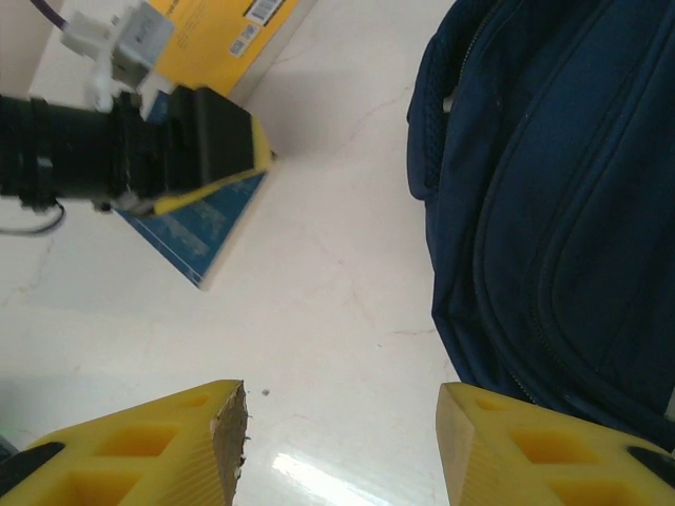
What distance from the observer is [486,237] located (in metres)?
0.176

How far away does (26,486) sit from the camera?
54 mm

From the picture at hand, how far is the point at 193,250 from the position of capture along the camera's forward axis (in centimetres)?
35.3

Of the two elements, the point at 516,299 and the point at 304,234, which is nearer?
the point at 516,299

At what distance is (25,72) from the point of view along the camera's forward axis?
2.019 ft

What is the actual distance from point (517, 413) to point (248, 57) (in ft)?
1.207

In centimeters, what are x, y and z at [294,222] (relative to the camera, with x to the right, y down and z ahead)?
(-3.1, -2.3, 31.7)

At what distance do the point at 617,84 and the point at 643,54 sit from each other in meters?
0.013

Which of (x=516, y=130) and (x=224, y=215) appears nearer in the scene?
(x=516, y=130)

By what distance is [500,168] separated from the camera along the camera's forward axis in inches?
7.08

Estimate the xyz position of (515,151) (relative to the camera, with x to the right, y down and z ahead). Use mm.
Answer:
(78, -44, 180)

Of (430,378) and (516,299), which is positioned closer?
(516,299)

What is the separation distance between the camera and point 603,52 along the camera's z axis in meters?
0.171

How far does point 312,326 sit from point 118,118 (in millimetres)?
175

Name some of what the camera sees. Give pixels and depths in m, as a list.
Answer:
- bag (559,211): 0.167 m

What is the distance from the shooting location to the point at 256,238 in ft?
1.083

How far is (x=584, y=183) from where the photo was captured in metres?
0.161

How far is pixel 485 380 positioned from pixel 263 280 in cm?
18.7
